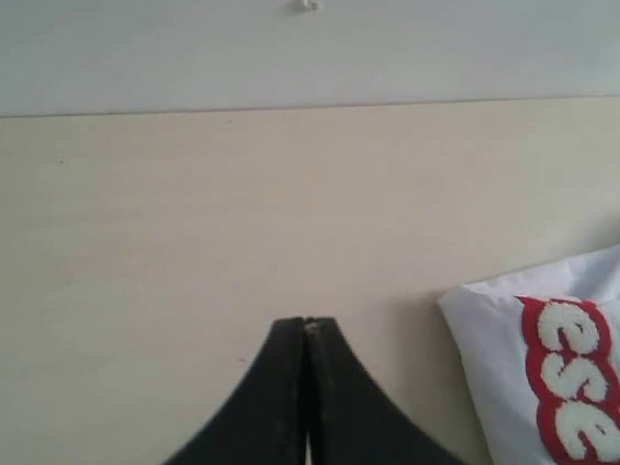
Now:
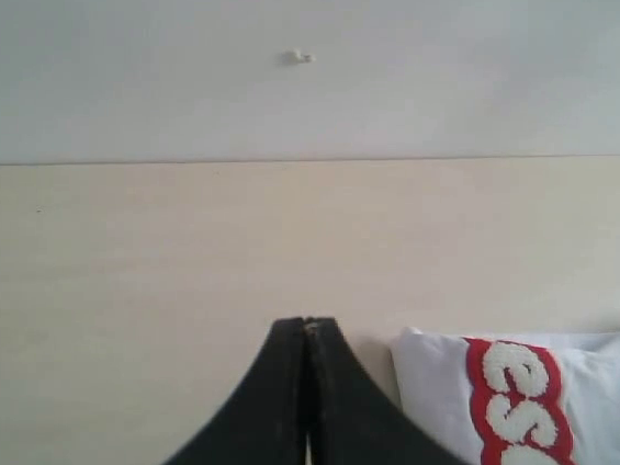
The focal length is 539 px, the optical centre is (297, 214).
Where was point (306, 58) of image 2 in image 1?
[313, 6]
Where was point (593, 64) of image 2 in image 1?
[608, 2]
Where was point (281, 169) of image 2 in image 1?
[292, 116]
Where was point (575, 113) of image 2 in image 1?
[590, 52]
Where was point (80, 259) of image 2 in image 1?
[103, 207]
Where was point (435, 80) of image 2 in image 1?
[445, 24]
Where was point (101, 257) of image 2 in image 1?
[123, 205]
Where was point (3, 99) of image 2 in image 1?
[21, 55]
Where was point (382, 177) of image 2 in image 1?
[392, 121]
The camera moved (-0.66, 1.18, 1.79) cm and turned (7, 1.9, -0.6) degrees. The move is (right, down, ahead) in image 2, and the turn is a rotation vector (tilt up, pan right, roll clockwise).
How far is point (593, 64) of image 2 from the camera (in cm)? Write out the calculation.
In image 1: (608, 2)
Lens distortion: small
Corrected for the turn = (608, 2) rotated by (-7, -1.9, 0.6) degrees = (575, 81)
Shift in x = 575 - 593 = -18 px
Pixels from centre = 575 - 297 = 278 px
Depth = (focal length × move right - pixels from centre × move ahead) / shift = (539 × (-0.66) - 278 × 1.79) / (-18) = (-355.74 - 497.62) / (-18) = -853.36 / (-18) = 47.4 cm
